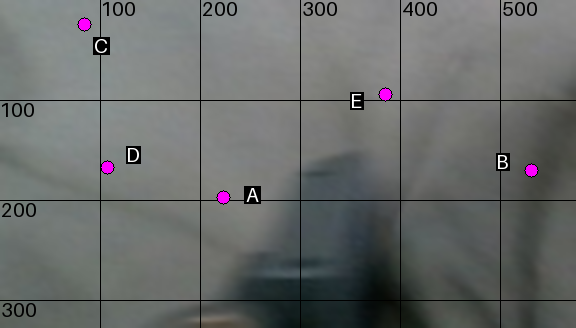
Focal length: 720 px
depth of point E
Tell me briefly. About 3.9 inches.
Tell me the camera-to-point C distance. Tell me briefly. That's 4.7 inches.
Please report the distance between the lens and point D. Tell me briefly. 3.9 inches or so.
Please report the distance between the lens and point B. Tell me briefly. Looks like 3.4 inches.
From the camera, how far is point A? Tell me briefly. I'd estimate 3.8 inches.
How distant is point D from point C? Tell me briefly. Just about 1.2 inches.
